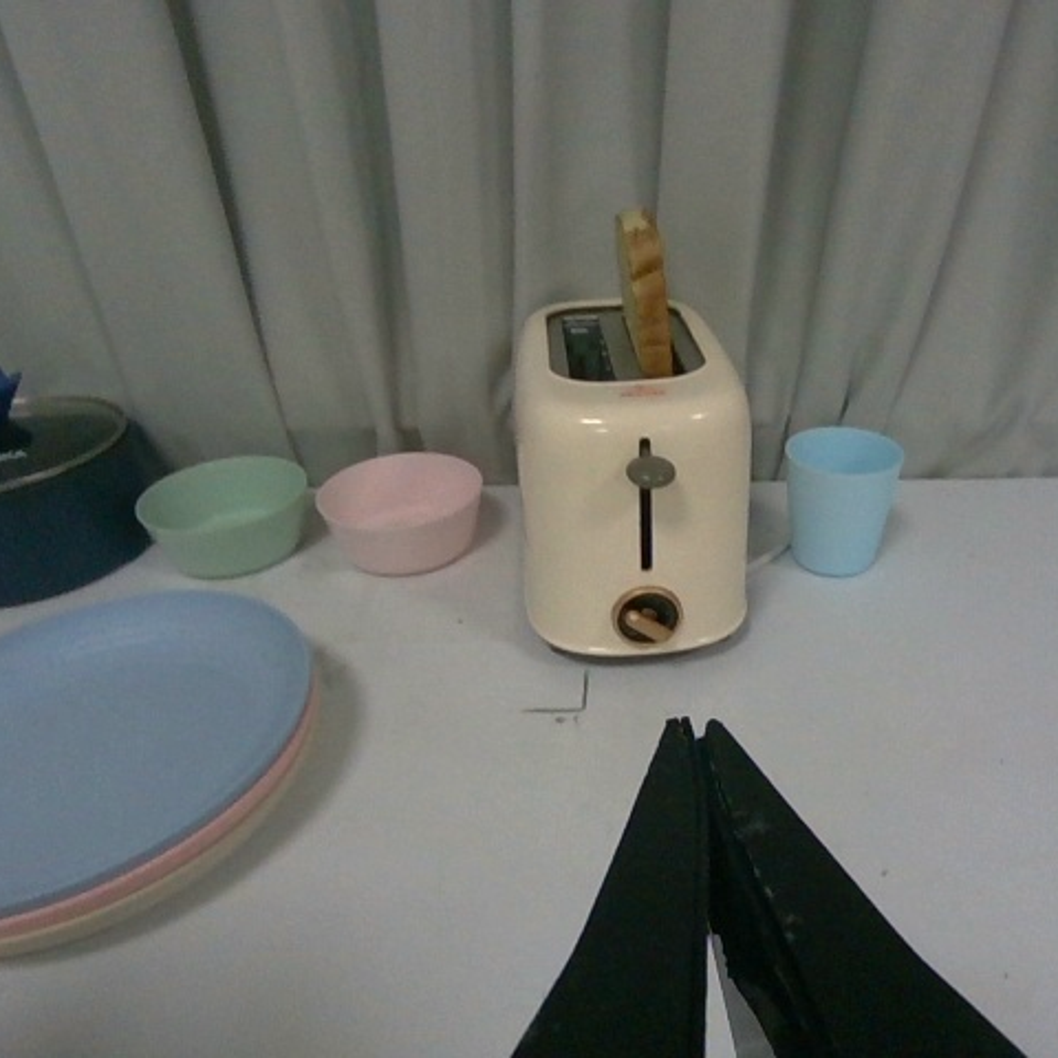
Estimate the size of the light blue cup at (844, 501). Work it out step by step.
Actual size ≈ 10.3 cm
Opposite edges: (844, 428), (844, 576)
Apparent size = 576 - 428 = 148 px
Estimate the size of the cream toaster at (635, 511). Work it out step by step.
Actual size ≈ 19.7 cm
Opposite edges: (628, 335), (641, 652)
Apparent size = √((641 - 628)² + (652 - 335)²) = 317 px
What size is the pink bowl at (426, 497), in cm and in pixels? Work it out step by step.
Actual size ≈ 11.1 cm
Opposite edges: (320, 513), (477, 513)
Apparent size = 477 - 320 = 157 px
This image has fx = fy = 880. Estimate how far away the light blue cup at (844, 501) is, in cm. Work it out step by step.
Depth = focal length · actual size / apparent size = 880 · 10.3 / 148 = 61.2 cm
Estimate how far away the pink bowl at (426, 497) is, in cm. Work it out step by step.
Depth = focal length · actual size / apparent size = 880 · 11.1 / 157 = 62.2 cm
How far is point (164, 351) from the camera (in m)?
0.636
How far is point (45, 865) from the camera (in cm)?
39.8
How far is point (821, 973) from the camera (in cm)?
6.3
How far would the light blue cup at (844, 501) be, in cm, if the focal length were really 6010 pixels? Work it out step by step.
Depth = focal length · actual size / apparent size = 6010 · 10.3 / 148 = 418.3 cm
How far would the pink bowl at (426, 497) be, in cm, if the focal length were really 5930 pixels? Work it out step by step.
Depth = focal length · actual size / apparent size = 5930 · 11.1 / 157 = 419.3 cm
